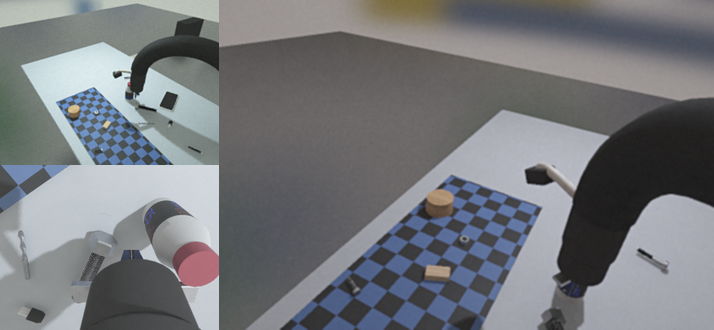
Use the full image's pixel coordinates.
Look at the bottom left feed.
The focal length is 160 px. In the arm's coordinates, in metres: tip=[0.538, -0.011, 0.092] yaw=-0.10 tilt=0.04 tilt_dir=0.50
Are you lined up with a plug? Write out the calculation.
Plug: pixel (32, 314)
Spot straight below the gripper: (128, 233)
Gap right in the picture ≈ -0.150 m
Gap up in the picture ≈ -0.135 m
Picture right, in the arm's axes = (cos(yaw), sin(yaw)) = (cos(-0.10), sin(-0.10)) = (0.995, -0.100)
Picture up, in the arm's axes = (-sin(yaw), cos(yaw)) = (0.100, 0.995)
Move = gap right × picture right + gap up × picture up = -0.150 × (0.995, -0.100) + (-0.135) × (0.100, 0.995) = (-0.163, -0.119) m
Target = tip + move = (0.538, -0.011) + (-0.163, -0.119) = (0.375, -0.130) m
Distance to move = √((-0.163)² + (-0.119)²) = 0.202 m
Lined up (within 0.02 m)? 0.202 ≥ 0.02, so no
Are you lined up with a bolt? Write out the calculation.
Bolt: pixel (100, 247)
Spot straight below the gripper: (128, 233)
Gap right in the picture ≈ -0.034 m
Gap up in the picture ≈ -0.003 m
Picture right, in the arm's axes = (cos(yaw), sin(yaw)) = (cos(-0.10), sin(-0.10)) = (0.995, -0.100)
Picture up, in the arm's axes = (-sin(yaw), cos(yaw)) = (0.100, 0.995)
Move = gap right × picture right + gap up × picture up = -0.034 × (0.995, -0.100) + (-0.003) × (0.100, 0.995) = (-0.034, 0.000) m
Target = tip + move = (0.538, -0.011) + (-0.034, 0.000) = (0.504, -0.011) m
Distance to move = √((-0.034)² + 0.000²) = 0.034 m
Lined up (within 0.02 m)? 0.034 ≥ 0.02, so no
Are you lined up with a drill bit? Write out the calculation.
Drill bit: pixel (24, 255)
Spot straight below the gripper: (128, 233)
Gap right in the picture ≈ -0.140 m
Gap up in the picture ≈ -0.030 m
Picture right, in the arm's axes = (cos(yaw), sin(yaw)) = (cos(-0.10), sin(-0.10)) = (0.995, -0.100)
Picture up, in the arm's axes = (-sin(yaw), cos(yaw)) = (0.100, 0.995)
Move = gap right × picture right + gap up × picture up = -0.140 × (0.995, -0.100) + (-0.030) × (0.100, 0.995) = (-0.142, -0.016) m
Target = tip + move = (0.538, -0.011) + (-0.142, -0.016) = (0.396, -0.027) m
Distance to move = √((-0.142)² + (-0.016)²) = 0.143 m
Lined up (within 0.02 m)? 0.143 ≥ 0.02, so no
